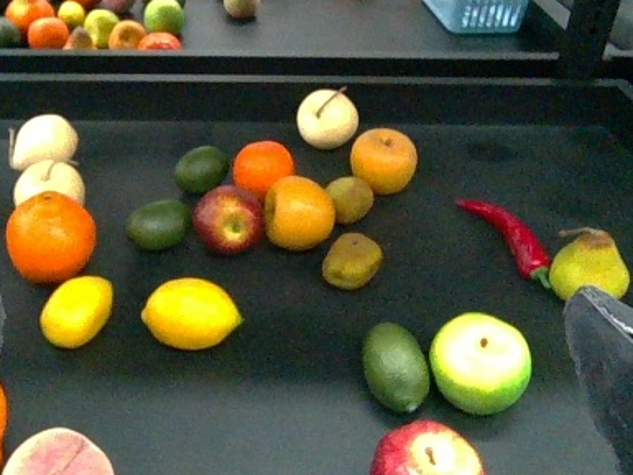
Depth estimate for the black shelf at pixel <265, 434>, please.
around 56.1 centimetres
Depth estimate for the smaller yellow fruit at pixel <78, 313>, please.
around 63.1 centimetres
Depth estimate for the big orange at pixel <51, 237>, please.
around 68.6 centimetres
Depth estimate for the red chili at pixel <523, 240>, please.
around 74.2 centimetres
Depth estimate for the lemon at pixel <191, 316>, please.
around 62.1 centimetres
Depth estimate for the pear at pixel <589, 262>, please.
around 65.6 centimetres
